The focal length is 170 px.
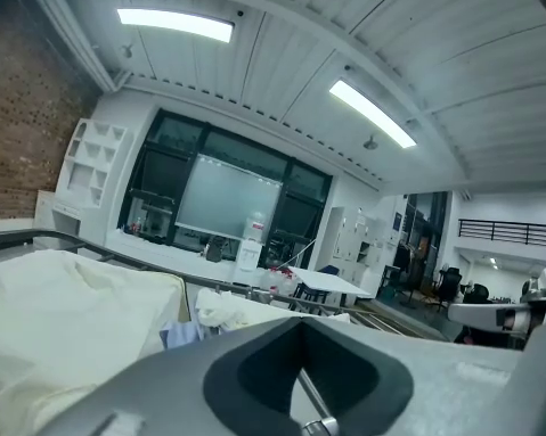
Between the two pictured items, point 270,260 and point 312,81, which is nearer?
point 312,81

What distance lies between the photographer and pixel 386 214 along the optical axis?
3.481 m

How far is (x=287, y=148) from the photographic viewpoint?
9.736 ft

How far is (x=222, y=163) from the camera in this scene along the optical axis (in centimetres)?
289.7

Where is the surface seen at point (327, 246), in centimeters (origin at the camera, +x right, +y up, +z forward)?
(94.3, -49.2, 282.5)

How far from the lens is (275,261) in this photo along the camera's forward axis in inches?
124.89

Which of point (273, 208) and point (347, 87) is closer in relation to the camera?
point (347, 87)

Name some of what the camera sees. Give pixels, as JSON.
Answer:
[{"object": "railed mezzanine", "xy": [502, 228]}]

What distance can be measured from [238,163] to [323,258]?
7.394ft

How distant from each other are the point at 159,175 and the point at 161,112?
1.143 m

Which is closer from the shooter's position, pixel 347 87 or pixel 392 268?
pixel 347 87

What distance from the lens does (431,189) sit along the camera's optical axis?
221.8cm

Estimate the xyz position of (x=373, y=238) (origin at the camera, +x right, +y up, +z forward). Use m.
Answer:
(1.881, -0.370, 2.861)

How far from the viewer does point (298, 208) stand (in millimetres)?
3311

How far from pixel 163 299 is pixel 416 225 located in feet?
19.809

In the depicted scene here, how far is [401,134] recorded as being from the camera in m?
1.457

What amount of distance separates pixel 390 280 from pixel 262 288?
10.533 feet

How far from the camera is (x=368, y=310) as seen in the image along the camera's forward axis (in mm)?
2459
